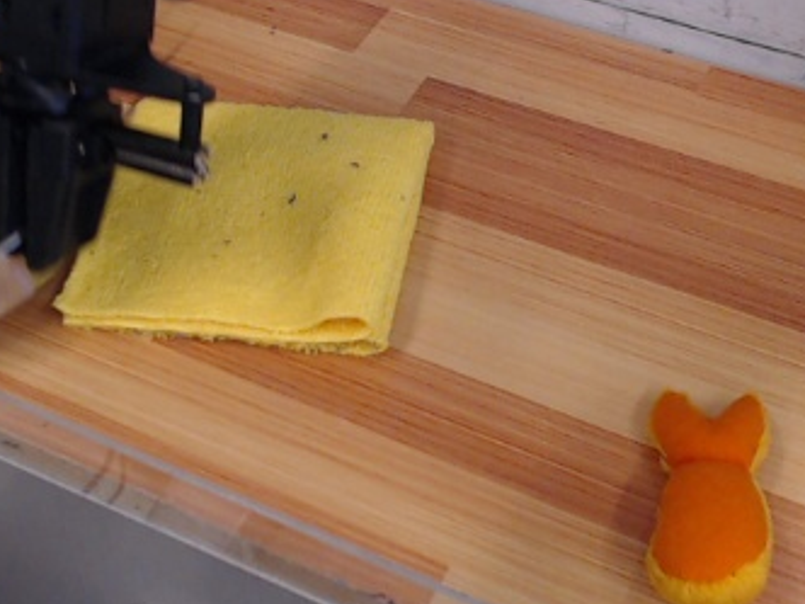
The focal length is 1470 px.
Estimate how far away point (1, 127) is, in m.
0.421
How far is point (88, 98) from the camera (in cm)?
42.3
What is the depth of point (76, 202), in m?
0.422
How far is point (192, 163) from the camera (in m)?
0.412
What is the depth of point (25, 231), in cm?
44.7
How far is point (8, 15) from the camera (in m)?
0.409
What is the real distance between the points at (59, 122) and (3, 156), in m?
0.023
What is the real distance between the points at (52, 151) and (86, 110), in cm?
1.5
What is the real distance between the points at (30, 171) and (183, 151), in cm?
5.6
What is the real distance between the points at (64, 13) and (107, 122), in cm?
3.6
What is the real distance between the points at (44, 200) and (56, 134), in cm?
2.2
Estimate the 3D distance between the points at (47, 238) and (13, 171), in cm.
2.2
